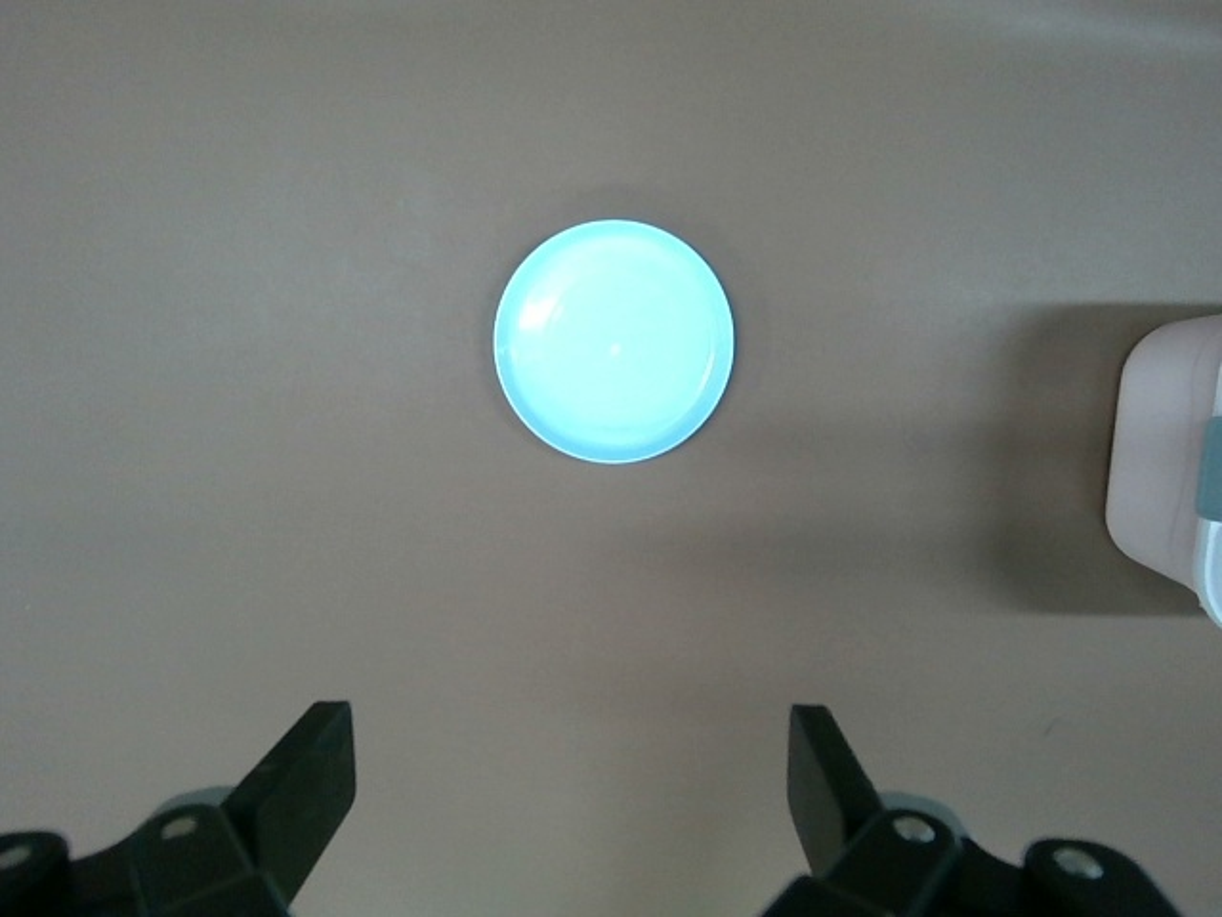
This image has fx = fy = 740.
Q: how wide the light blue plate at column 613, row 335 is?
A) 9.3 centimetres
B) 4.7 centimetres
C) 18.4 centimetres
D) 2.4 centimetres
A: C) 18.4 centimetres
